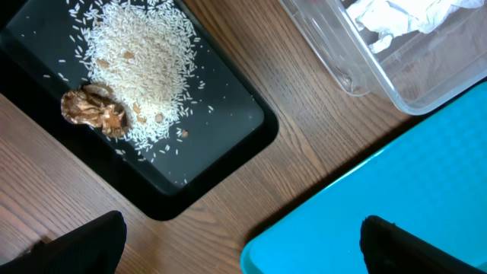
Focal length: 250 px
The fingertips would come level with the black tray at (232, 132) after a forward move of 20cm.
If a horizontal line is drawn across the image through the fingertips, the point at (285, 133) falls above it.
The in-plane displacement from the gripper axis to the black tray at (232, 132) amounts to 1cm to the left and 5cm down.
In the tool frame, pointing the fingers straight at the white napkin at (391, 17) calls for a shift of 14cm to the right and 7cm up.
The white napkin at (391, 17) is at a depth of 23cm.
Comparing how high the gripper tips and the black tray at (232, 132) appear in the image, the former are lower.
